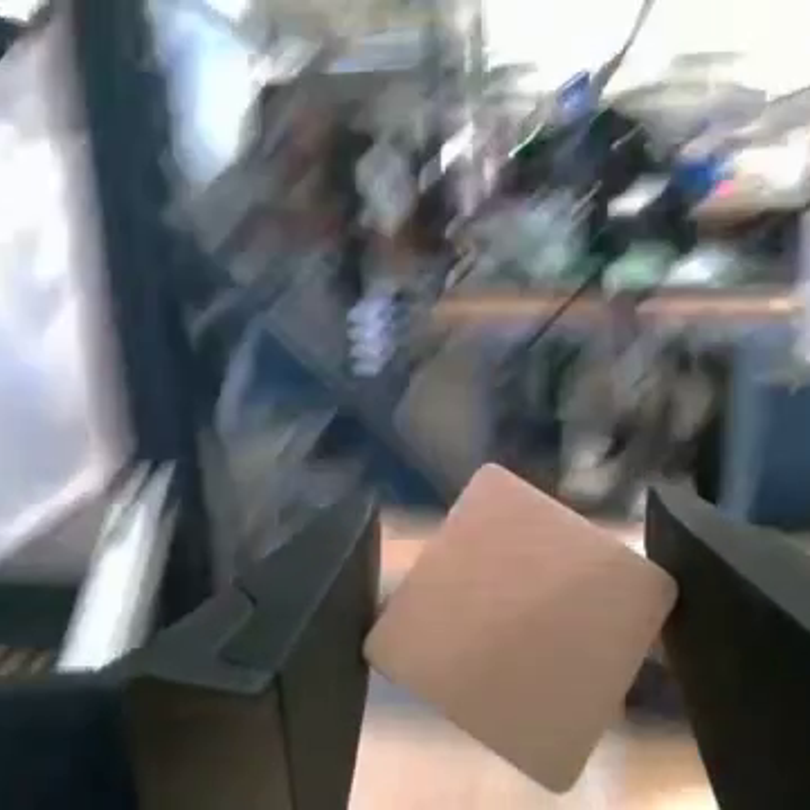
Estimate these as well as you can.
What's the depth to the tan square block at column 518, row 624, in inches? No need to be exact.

Approximately 3 in

